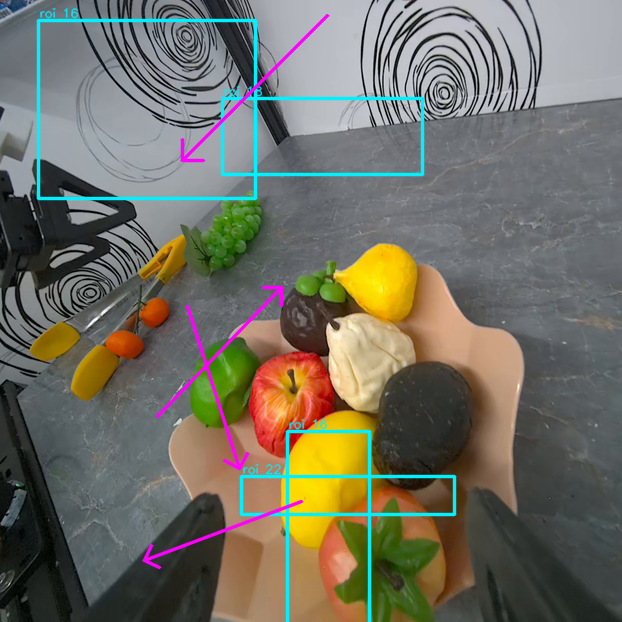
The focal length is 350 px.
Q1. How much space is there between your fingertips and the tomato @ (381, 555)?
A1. ~2.9 inches

